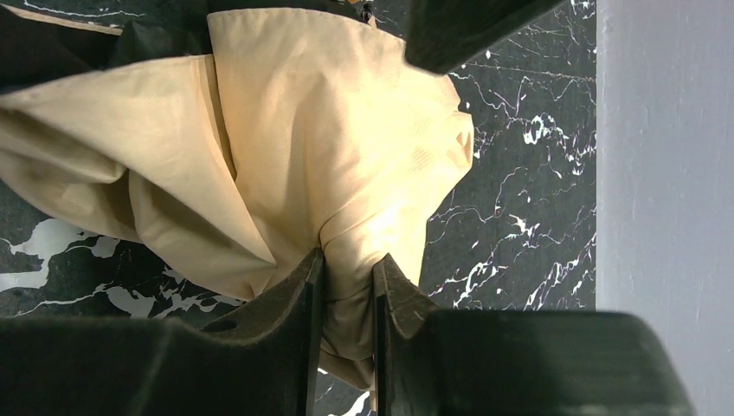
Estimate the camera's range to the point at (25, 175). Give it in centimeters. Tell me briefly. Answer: The camera is separated from the point at (25, 175) by 10.8 cm.
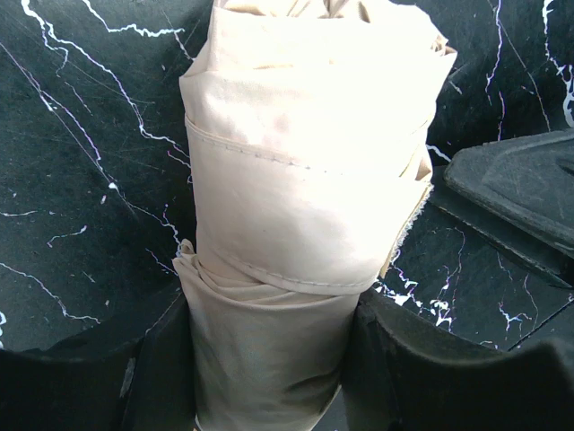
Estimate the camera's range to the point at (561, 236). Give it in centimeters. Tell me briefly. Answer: The camera is separated from the point at (561, 236) by 12.5 cm.
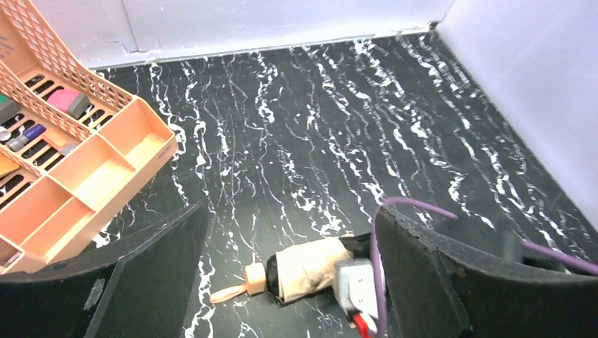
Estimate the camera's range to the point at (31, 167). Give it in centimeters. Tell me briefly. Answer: The camera is separated from the point at (31, 167) by 40.0 cm.
